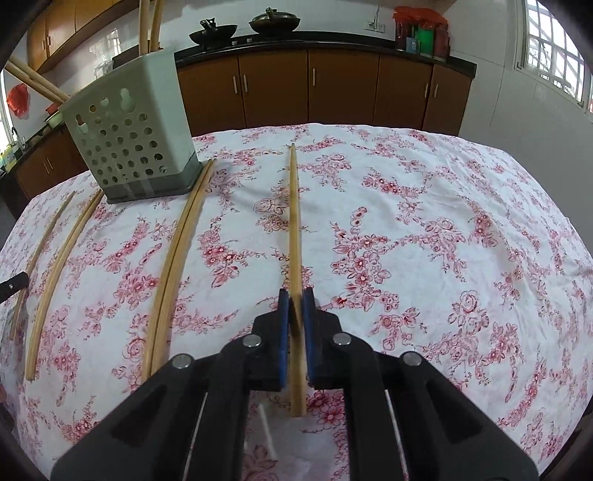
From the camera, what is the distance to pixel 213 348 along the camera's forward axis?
112 mm

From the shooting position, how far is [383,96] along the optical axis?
1.109 m

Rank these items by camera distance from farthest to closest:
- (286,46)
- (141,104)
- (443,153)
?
(286,46), (443,153), (141,104)

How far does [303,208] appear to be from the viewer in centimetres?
18.6

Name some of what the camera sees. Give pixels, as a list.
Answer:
- window (552, 55)

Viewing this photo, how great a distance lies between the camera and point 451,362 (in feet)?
0.315

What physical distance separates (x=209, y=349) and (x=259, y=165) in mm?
185

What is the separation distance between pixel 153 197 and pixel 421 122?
1631 millimetres

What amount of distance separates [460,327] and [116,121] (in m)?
0.310

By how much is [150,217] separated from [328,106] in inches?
51.12

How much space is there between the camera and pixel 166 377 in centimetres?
5.5

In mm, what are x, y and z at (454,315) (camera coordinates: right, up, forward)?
(104, -48, 115)

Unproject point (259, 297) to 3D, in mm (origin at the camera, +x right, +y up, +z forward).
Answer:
(-21, -34, 133)

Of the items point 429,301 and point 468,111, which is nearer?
point 429,301

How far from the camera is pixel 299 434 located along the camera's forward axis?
0.081m

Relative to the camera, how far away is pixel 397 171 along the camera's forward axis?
0.737ft

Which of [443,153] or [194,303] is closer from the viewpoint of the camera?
[194,303]

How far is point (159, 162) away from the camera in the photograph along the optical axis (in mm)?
179
